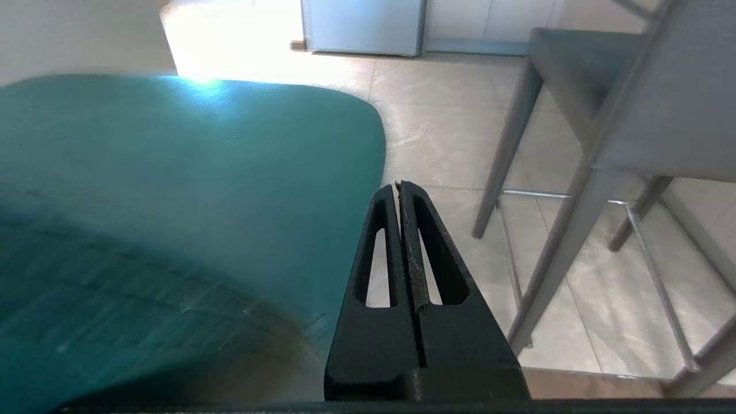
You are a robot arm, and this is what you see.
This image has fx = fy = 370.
d_depth(the point at (457,62), the point at (464,129)) (inches) = 23
distance from camera to the point at (706,271) (inches) = 43
how much farther the point at (470,65) is than the point at (703,304) (inches) = 47
the point at (653,376) depth (inches) = 33
the point at (657,375) depth from viewpoint (inches) = 33
3D distance between the point at (653,376) and the point at (464,129) (inches) = 44
range the point at (657,375) to the point at (706,271) (inches) = 18
